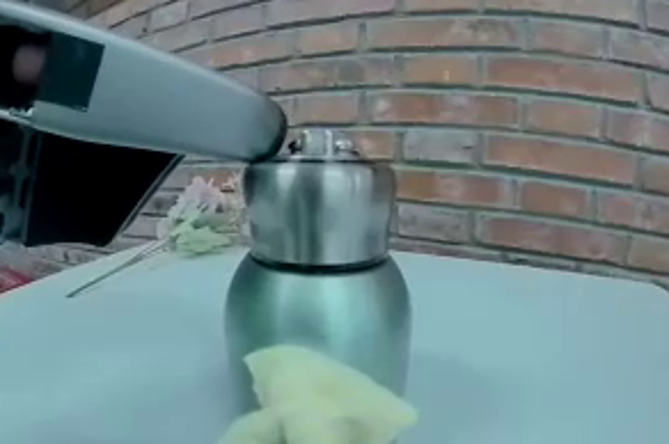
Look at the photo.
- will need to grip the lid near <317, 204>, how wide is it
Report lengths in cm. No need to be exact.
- About 5 cm, judging by the image.
